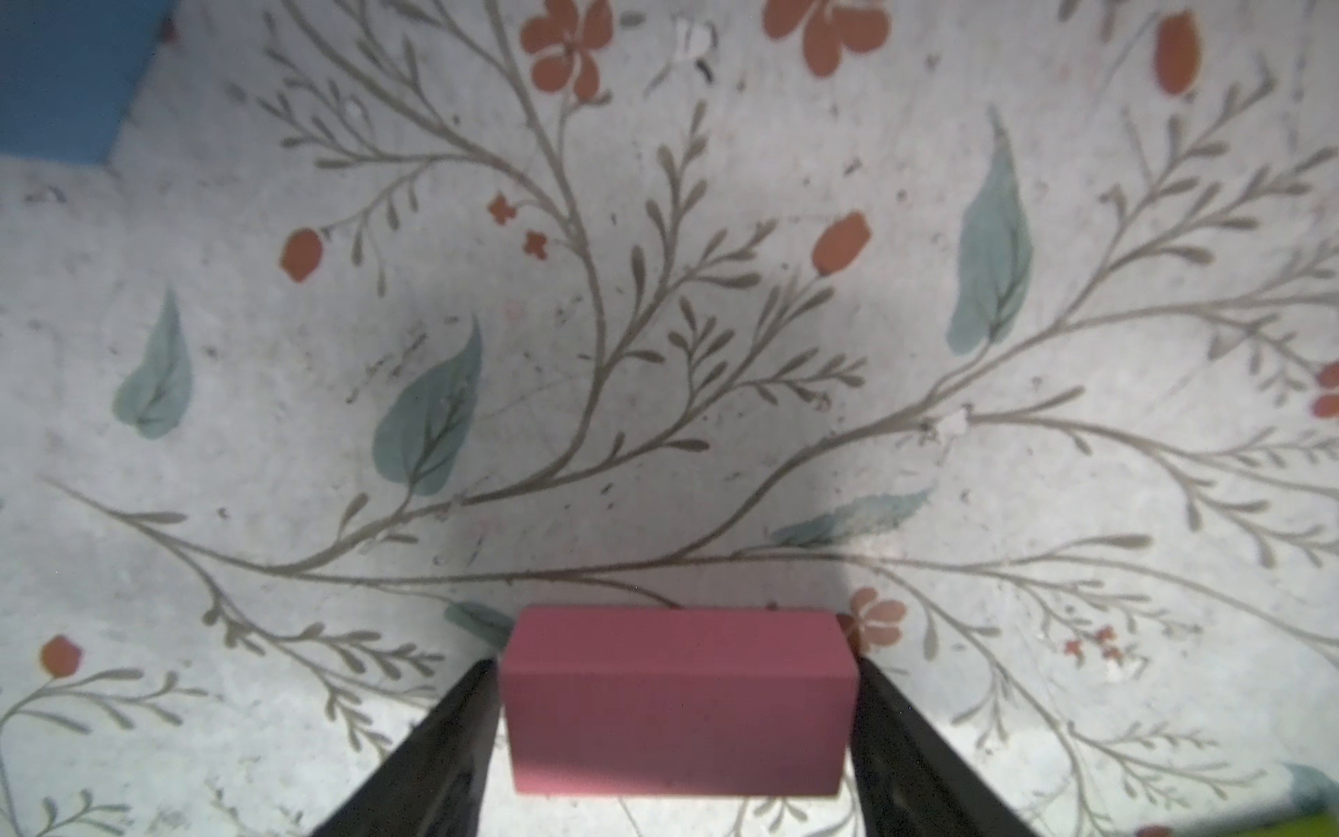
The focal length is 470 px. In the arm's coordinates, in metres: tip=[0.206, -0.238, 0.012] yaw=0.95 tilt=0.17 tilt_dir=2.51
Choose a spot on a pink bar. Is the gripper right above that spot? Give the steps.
Pink bar: pixel (677, 706)
Spot straight below the gripper: (666, 690)
Offset right in the picture ≈ 0.002 m
Offset up in the picture ≈ 0.008 m (as if seen from straight overhead; perspective puts the point's pixel below the landing spot)
Picture right, in the arm's axes = (cos(yaw), sin(yaw)) = (cos(0.95), sin(0.95)) = (0.582, 0.813)
Picture up, in the arm's axes = (-sin(yaw), cos(yaw)) = (-0.813, 0.582)
Move = offset right × picture right + offset up × picture up = 0.002 × (0.582, 0.813) + 0.008 × (-0.813, 0.582) = (-0.005, 0.006) m
Target = tip + move = (0.206, -0.238) + (-0.005, 0.006) = (0.201, -0.232) m
Distance to move = √((-0.005)² + 0.006²) = 0.008 m
Lined up (within 0.02 m)? 0.008 < 0.02, so yes
